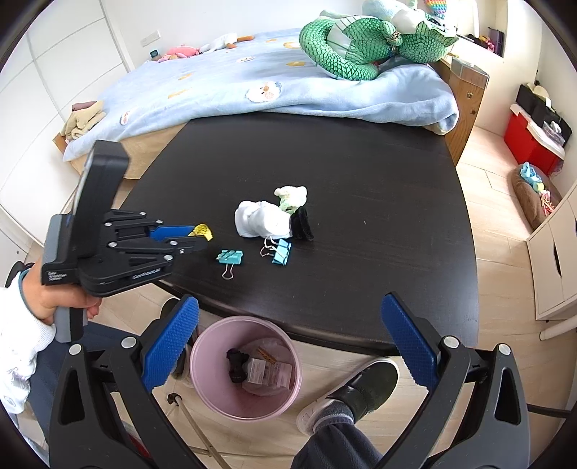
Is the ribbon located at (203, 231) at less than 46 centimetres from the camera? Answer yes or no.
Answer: Yes
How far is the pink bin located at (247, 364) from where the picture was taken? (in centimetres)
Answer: 47.2
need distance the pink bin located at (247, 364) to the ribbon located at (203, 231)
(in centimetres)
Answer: 39.8
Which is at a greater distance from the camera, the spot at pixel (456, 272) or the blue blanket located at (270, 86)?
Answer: blue blanket located at (270, 86)
